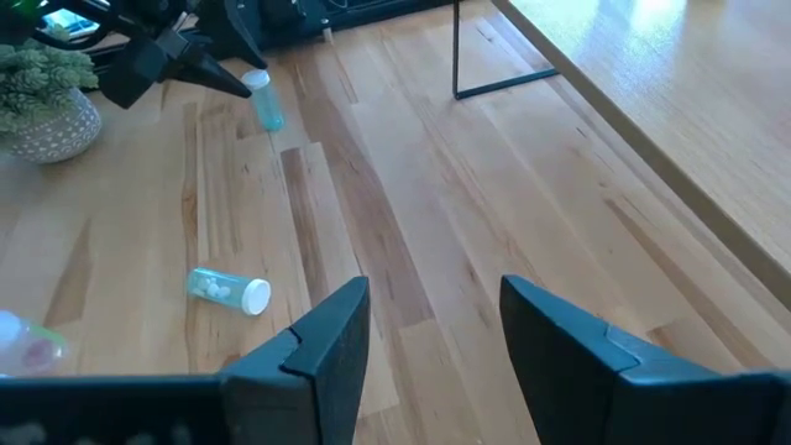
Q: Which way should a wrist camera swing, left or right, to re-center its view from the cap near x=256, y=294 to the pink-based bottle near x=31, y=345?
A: Left.
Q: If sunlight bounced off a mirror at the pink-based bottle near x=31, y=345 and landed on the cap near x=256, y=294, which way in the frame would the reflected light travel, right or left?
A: Right.
